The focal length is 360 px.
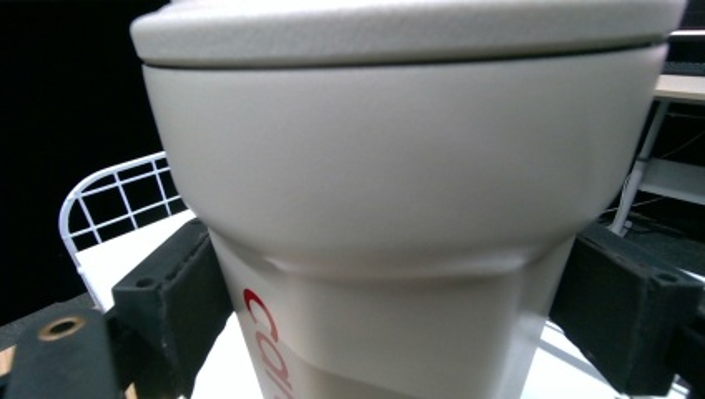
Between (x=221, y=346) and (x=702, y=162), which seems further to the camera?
(x=702, y=162)

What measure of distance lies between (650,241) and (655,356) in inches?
76.75

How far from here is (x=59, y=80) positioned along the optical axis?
102.1 centimetres

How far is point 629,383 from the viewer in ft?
0.224

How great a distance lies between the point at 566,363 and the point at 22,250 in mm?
1442

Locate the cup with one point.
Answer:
(399,250)

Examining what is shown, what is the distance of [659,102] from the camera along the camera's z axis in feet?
4.044

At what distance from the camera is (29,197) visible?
1059 mm

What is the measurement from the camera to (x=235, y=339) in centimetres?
18.6

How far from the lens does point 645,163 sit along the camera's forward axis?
140.0cm

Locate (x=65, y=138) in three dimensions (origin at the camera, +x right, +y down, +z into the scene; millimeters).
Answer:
(-857, -181, 1074)

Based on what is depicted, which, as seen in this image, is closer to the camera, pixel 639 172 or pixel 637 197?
pixel 639 172

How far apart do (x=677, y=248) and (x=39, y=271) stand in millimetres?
2400

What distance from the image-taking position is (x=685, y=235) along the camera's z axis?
1.586 metres

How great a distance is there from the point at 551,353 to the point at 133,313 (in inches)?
7.07

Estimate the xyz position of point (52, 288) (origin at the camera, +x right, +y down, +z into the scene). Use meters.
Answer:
(-0.993, 0.297, 1.189)

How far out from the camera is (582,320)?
0.077 m
